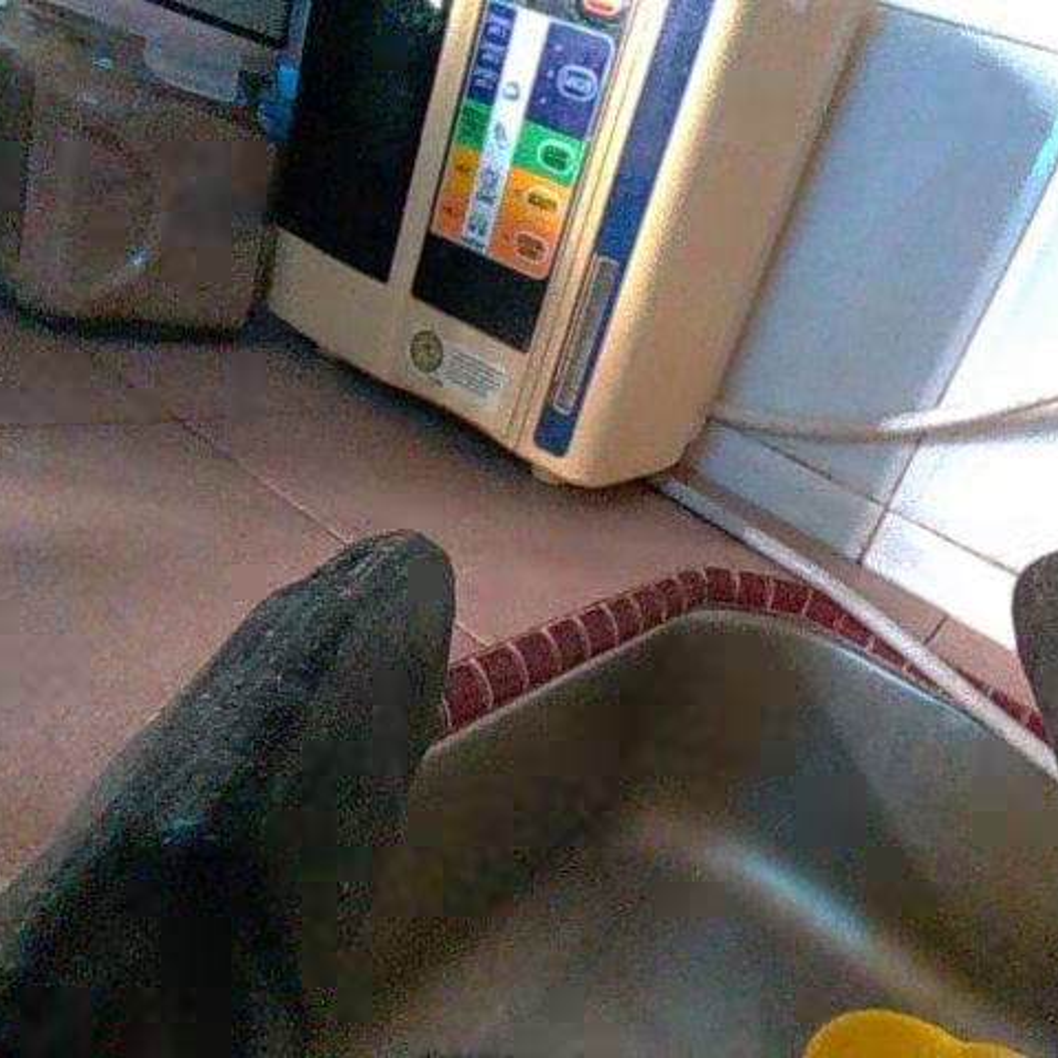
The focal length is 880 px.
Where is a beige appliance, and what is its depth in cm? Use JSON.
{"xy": [538, 192], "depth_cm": 37.2}
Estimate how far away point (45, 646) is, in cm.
22.5
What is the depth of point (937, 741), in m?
0.397
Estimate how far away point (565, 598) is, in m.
0.349
